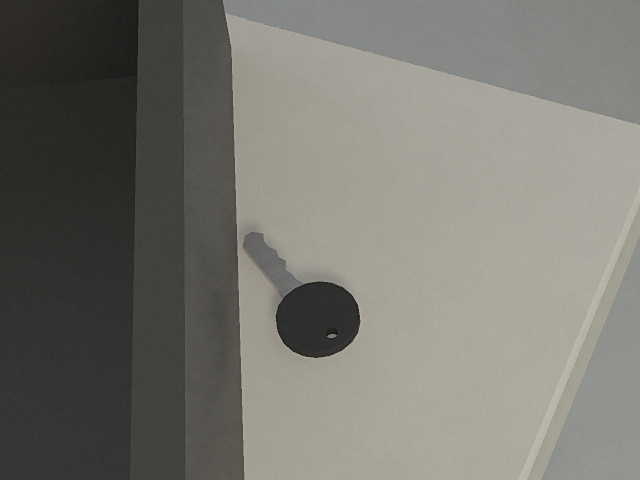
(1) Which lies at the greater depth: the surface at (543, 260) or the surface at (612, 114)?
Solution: The surface at (612, 114)
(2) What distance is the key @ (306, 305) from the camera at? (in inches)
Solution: 20.3 inches
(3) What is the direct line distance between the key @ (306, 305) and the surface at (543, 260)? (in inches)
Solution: 3.1 inches
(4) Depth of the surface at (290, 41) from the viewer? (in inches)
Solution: 23.3 inches
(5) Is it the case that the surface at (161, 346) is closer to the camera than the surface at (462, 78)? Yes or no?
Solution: Yes
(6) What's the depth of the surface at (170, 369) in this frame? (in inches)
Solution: 14.5 inches
